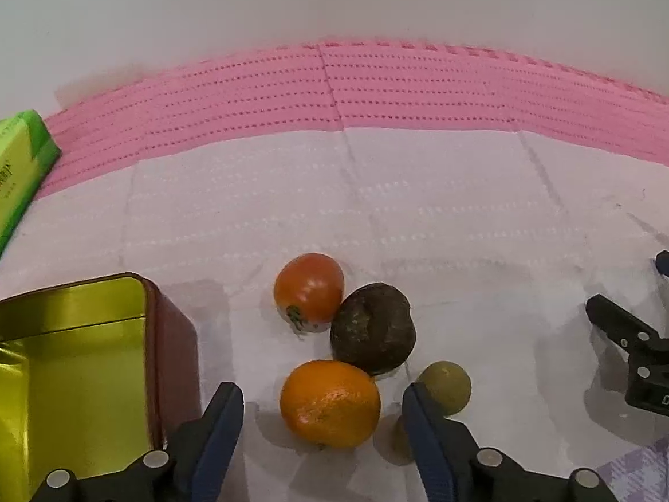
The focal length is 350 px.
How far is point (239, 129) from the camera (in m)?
0.233
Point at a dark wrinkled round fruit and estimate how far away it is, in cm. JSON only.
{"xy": [372, 332], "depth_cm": 14.0}
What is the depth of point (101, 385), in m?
0.157
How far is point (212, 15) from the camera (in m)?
0.241
